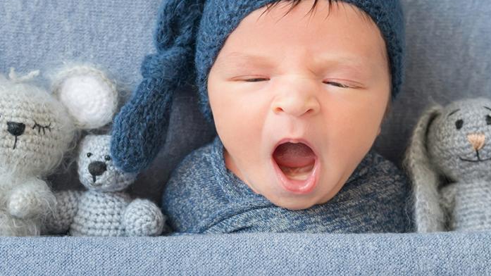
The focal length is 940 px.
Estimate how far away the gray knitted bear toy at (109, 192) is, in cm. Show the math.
Edges: (46, 227), (163, 227)
Physical span: about 6.0 cm
Apparent span = 163 - 46 = 117 px
Distance = focal length * physical span / apparent span = 940 * 6.0 / 117 = 48.2 cm
